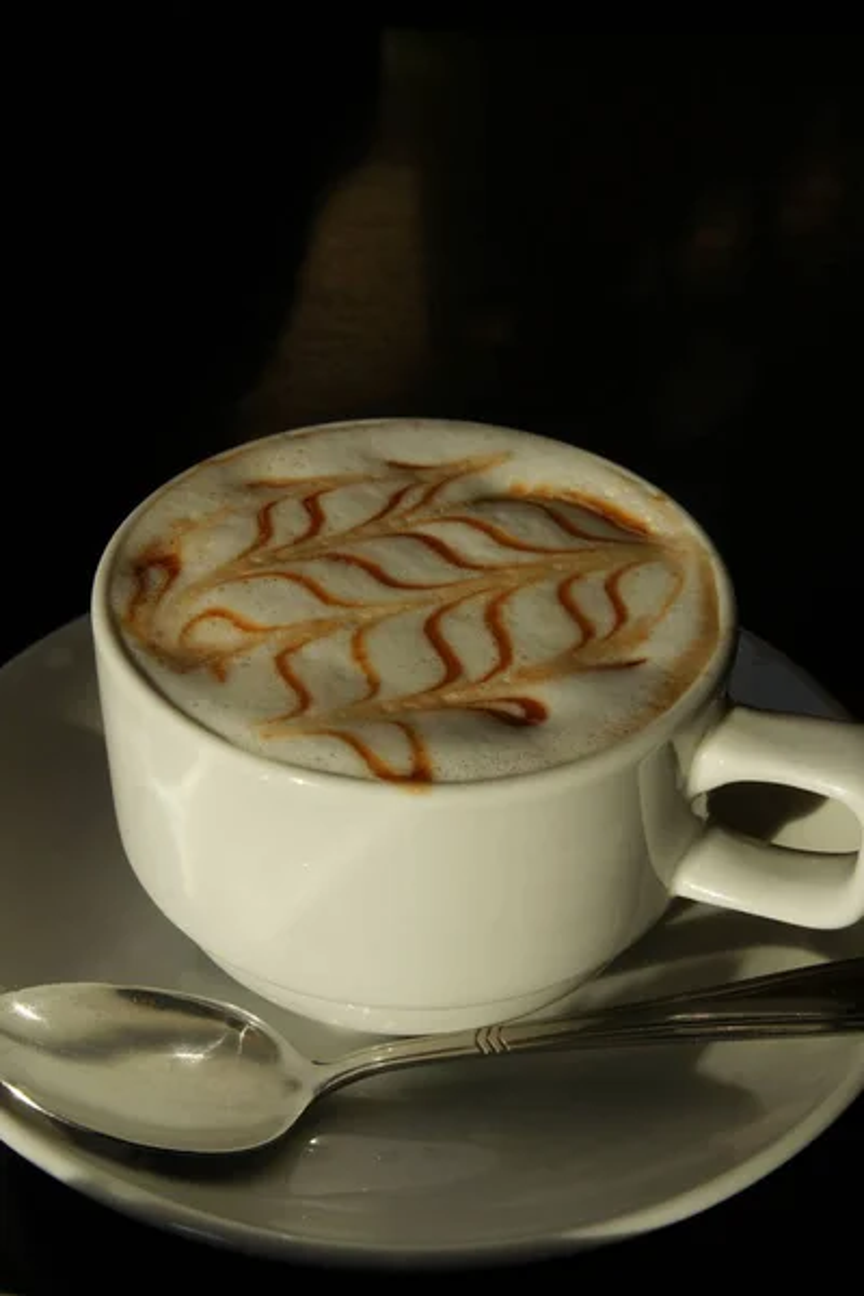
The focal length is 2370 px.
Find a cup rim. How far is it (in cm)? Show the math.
Position in the image: (370, 785)
Edges: (91, 629), (720, 681)
Span in the image = √((720 − 91)² + (681 − 629)²) = 631 px
Actual span ≈ 8.3 cm
Distance from the camera = focal length × actual span / span in the image = 2370 × 8.3 / 631 = 31.2 cm
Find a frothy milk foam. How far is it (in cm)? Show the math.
Position in the image: (413, 599)
Edges: (111, 590), (716, 612)
Span in the image = √((716 − 111)² + (612 − 590)²) = 605 px
Actual span ≈ 8.5 cm
Distance from the camera = focal length × actual span / span in the image = 2370 × 8.5 / 605 = 33.3 cm
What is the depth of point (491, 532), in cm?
34.8
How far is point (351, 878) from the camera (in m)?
0.308
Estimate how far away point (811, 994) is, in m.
0.330
